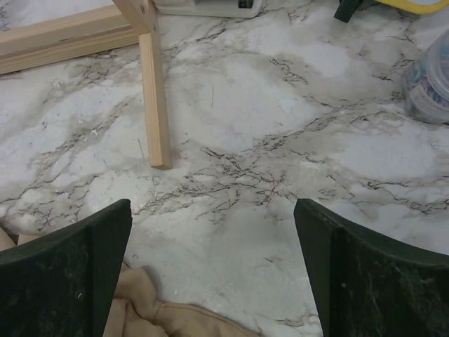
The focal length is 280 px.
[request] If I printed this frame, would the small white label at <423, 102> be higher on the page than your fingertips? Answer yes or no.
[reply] yes
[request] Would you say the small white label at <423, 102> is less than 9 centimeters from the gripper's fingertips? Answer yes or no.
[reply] no
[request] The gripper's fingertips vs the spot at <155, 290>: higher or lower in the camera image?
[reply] higher
